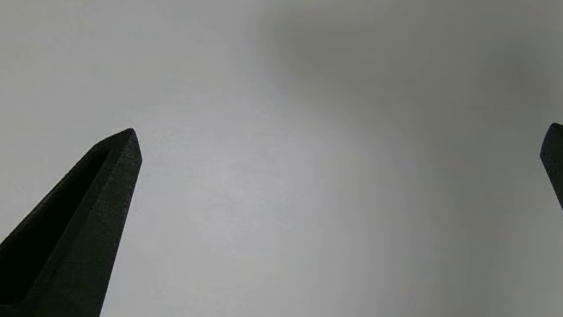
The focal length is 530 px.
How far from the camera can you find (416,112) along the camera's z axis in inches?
10.22

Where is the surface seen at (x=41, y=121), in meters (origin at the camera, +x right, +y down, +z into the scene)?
(-0.122, -0.019, 0.271)

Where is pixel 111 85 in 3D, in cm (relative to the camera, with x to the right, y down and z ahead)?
(-8.5, -3.6, 26.6)

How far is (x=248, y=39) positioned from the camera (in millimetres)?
258

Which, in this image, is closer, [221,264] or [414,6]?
[414,6]

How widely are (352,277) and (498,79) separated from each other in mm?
125

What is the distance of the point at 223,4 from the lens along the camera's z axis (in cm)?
25.6

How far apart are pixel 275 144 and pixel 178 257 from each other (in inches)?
3.12

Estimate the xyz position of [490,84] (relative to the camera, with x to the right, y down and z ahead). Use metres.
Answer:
(0.104, -0.037, 0.256)

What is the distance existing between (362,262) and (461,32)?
126 mm

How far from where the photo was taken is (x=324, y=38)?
0.841 ft

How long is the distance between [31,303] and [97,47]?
20.9 centimetres

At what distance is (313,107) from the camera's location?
262mm

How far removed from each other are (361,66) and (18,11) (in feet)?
0.56

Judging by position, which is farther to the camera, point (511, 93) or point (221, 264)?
point (221, 264)

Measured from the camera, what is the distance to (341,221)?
0.27 metres

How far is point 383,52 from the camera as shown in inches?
10.08

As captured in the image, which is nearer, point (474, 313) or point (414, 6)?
point (414, 6)

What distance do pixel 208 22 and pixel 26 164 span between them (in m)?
0.12

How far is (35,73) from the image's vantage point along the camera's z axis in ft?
0.88

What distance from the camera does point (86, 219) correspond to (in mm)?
93
